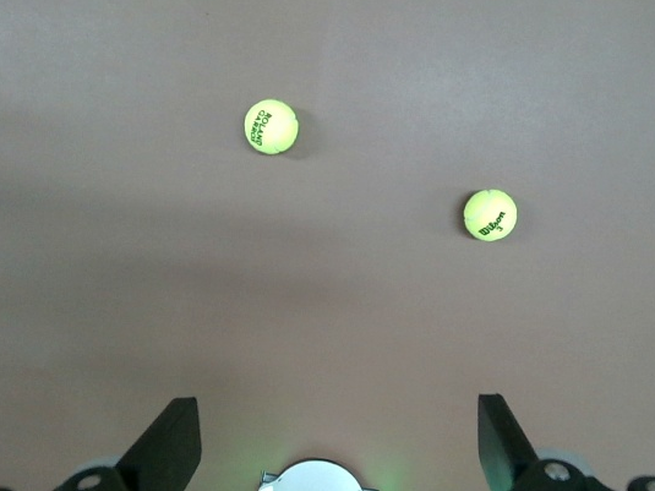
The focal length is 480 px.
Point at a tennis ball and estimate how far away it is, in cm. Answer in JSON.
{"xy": [271, 119], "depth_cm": 58.6}
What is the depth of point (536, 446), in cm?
73.1
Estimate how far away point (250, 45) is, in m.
0.63
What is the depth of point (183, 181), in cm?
66.2
